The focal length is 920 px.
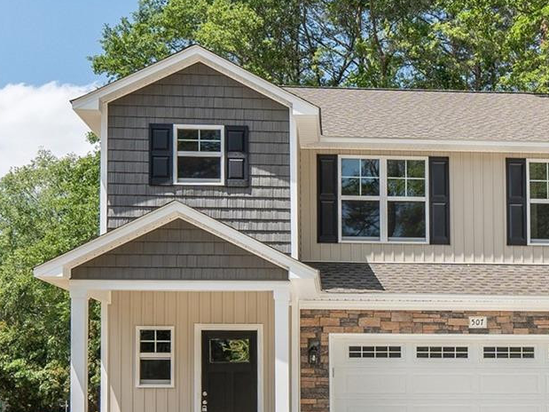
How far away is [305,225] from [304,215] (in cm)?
18

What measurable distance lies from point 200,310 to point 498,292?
4828 millimetres

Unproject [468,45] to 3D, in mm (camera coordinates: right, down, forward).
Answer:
(6035, -4984, 28355)

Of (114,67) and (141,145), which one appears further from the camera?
(114,67)

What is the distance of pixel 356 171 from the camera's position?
15.9m

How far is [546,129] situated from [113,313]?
26.9ft

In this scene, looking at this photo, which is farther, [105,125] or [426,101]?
[426,101]

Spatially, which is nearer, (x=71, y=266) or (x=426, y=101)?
(x=71, y=266)

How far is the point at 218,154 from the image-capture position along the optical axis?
14625 mm

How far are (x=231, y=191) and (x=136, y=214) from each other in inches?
58.8

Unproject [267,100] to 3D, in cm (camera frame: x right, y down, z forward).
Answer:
(-11, -166, 1465)

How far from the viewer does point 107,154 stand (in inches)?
573

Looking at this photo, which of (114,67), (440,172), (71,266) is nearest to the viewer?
(71,266)

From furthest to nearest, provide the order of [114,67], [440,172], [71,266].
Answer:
[114,67] > [440,172] > [71,266]

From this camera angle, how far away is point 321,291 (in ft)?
46.9

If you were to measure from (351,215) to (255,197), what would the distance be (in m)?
2.14

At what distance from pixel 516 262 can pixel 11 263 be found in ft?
86.3

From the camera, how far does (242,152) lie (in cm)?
1457

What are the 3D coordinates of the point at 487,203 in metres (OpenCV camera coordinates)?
(3.70, -0.04, 15.82)

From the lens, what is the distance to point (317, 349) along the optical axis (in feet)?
48.3

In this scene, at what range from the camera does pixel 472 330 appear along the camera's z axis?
1483cm

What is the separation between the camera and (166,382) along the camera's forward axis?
15.0 m

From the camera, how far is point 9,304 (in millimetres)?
37282
